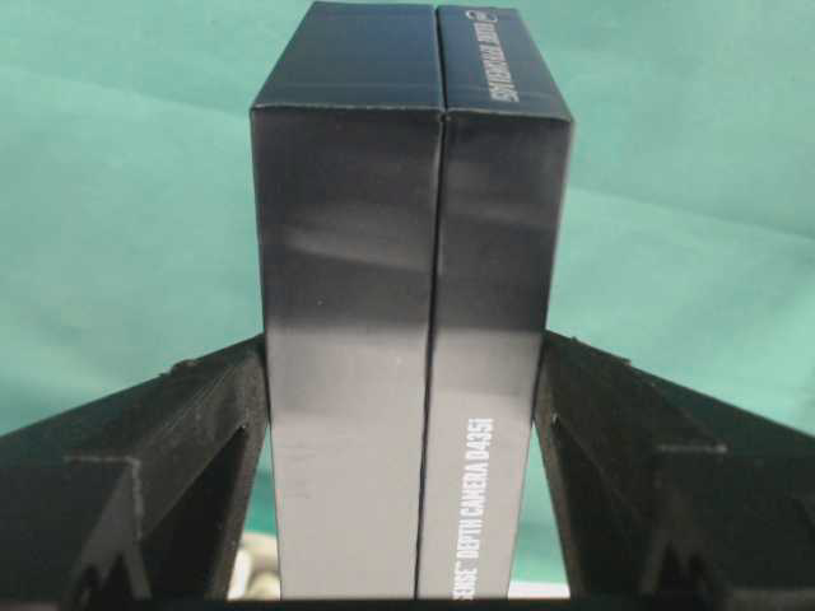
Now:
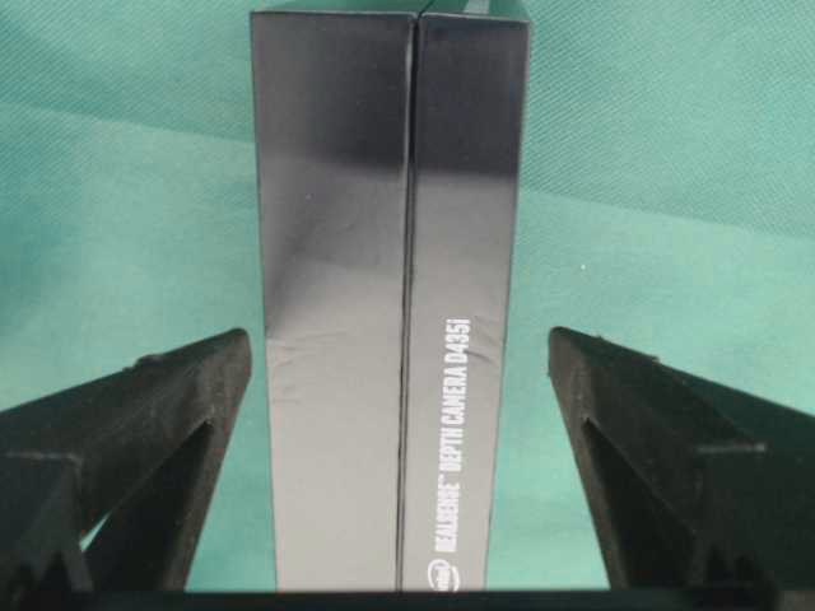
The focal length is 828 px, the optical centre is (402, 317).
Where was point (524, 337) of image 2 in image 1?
hidden
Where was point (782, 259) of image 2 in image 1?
[610, 210]
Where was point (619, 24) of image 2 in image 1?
hidden
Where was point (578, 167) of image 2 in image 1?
hidden
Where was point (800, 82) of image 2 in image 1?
[615, 107]
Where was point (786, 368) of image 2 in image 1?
[616, 279]
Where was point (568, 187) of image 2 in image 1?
hidden
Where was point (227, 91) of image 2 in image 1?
hidden
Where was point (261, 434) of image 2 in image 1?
hidden
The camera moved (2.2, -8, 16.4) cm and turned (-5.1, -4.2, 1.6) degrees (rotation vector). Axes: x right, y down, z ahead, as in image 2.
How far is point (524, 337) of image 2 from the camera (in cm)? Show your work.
In image 1: hidden, so can't triangulate
Estimated depth ≈ 26.8 cm
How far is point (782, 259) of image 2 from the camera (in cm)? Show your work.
In image 1: (610, 210)
Lens distortion: small
Corrected for the turn = (610, 210) rotated by (5.1, 4.2, -1.6) degrees = (676, 124)
Shift in y = 124 − 259 = -135 px
Pixels from centre = 124 − 317 = -193 px
Depth = (focal length × move down − pixels from centre × move ahead) / shift = (828 × (-8) − (-193) × 16.4) / (-135) = (-6624 − (-3165.2)) / (-135) = -3458.8 / (-135) = 25.6 cm
